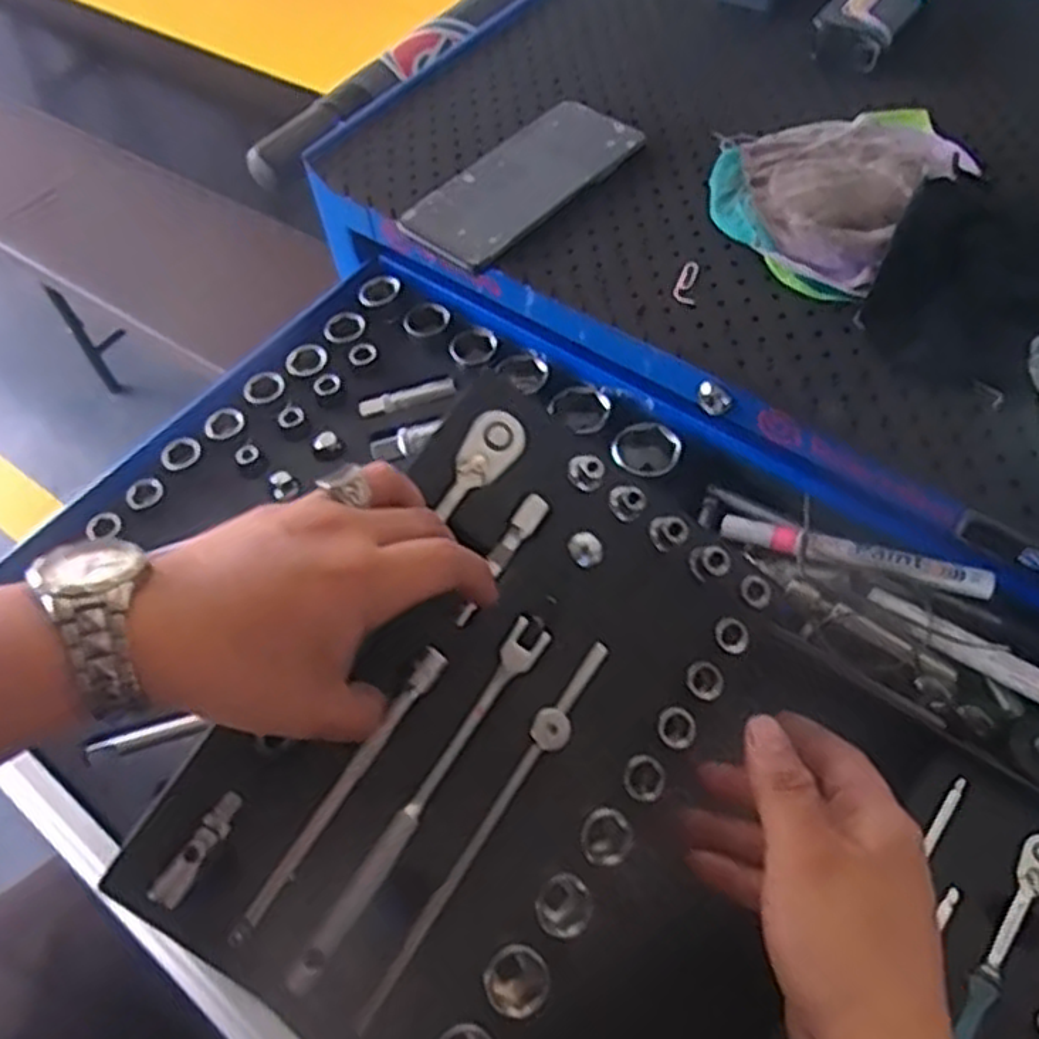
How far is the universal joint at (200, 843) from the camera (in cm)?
38.1
